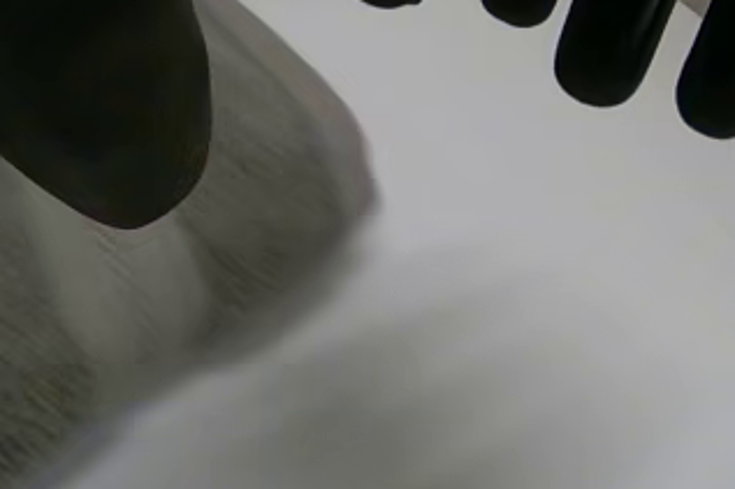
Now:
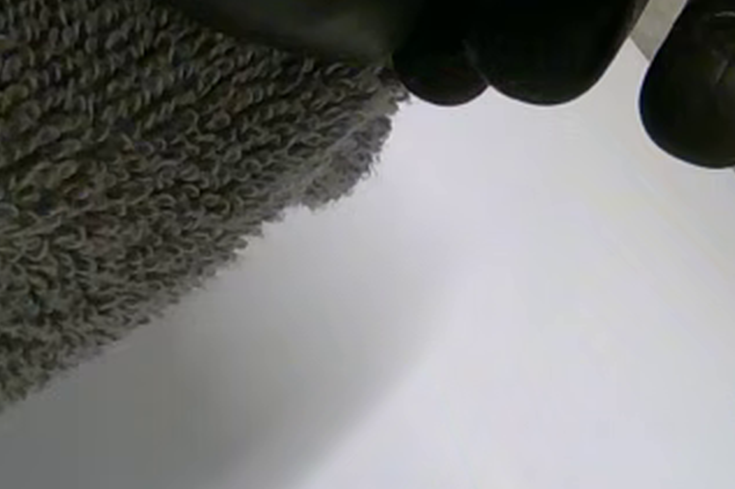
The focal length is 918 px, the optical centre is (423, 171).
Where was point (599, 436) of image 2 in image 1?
out of view
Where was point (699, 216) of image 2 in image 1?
out of view
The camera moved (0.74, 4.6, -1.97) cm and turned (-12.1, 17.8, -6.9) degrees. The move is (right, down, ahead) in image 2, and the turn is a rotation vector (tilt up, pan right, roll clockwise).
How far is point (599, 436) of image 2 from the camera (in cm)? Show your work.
Match in image 1: out of view, so can't triangulate
Depth ≈ 32.7 cm
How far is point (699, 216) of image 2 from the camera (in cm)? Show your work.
Match in image 1: out of view, so can't triangulate
Depth ≈ 55.6 cm
